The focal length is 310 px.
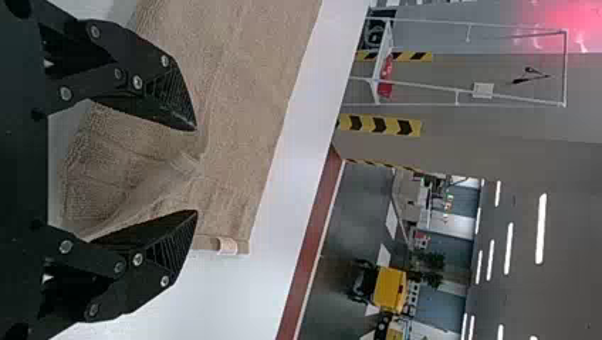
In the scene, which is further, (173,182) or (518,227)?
(518,227)

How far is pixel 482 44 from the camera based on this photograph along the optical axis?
2.267 meters

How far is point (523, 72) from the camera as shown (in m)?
2.095

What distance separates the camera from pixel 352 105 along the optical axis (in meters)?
2.446

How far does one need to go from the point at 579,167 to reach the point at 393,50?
61.53 inches

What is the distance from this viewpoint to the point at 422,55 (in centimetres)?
242.8

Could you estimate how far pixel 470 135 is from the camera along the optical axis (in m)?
2.076

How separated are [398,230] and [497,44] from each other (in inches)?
277.89

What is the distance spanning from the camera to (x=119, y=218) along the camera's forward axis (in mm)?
229

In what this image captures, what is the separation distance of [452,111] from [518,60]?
58.8cm

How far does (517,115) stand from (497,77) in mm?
335

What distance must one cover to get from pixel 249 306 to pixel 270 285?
5.2 centimetres

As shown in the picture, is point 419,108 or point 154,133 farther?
point 419,108

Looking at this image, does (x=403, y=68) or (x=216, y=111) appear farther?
(x=403, y=68)

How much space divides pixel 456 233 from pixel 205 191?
14.209 meters

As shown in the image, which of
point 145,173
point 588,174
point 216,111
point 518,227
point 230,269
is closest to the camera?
point 145,173

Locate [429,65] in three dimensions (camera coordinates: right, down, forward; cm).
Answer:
(95.8, -79.8, 237.4)

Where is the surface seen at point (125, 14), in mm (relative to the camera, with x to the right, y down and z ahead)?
(-134, -114, 227)

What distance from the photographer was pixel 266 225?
43.7cm

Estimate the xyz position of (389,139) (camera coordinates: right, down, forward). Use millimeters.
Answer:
(674, -234, 2476)

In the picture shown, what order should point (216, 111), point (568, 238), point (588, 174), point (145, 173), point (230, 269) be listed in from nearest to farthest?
point (145, 173) → point (216, 111) → point (230, 269) → point (588, 174) → point (568, 238)

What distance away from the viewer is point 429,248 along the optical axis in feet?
43.769

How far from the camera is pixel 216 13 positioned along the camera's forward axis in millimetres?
290
